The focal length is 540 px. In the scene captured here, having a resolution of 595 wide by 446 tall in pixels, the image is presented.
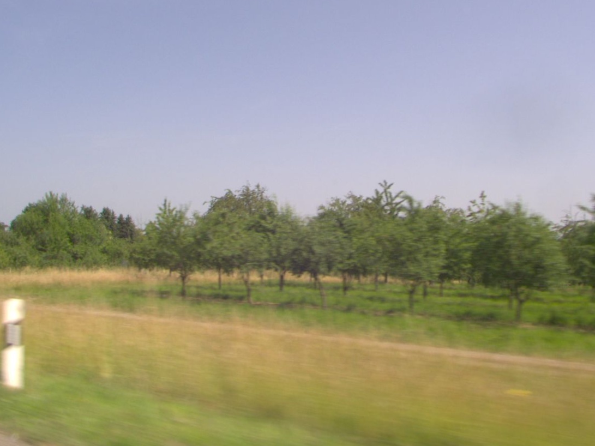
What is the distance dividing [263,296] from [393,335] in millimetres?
10486

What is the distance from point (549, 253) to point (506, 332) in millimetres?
3128

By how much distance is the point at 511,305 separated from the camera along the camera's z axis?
25592mm

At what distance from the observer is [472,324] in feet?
64.5

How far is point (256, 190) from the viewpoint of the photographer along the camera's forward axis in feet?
205

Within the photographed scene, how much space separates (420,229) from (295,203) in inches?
313

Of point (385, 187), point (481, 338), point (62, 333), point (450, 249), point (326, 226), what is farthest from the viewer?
point (385, 187)

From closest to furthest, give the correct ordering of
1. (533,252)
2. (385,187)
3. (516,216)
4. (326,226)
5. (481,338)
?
(481,338) < (533,252) < (516,216) < (326,226) < (385,187)

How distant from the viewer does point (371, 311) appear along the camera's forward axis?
2167 cm

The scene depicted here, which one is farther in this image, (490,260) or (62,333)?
(490,260)

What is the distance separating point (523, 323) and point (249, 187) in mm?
45563

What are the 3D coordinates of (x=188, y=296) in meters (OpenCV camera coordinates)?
(-5.85, 3.81, 28.74)

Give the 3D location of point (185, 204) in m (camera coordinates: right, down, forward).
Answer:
(-5.68, -0.91, 27.17)

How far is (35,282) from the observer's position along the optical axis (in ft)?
104

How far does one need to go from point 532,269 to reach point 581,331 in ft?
8.86

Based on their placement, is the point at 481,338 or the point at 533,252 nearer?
the point at 481,338

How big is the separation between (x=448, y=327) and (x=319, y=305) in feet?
25.5

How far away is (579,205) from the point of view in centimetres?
2386

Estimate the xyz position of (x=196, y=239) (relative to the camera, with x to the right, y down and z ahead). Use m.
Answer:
(-5.01, 0.78, 26.43)

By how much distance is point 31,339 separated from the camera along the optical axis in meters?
7.84

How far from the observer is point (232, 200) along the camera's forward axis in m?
63.5

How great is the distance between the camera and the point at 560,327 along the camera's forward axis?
2055 centimetres

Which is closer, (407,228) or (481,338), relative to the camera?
(481,338)
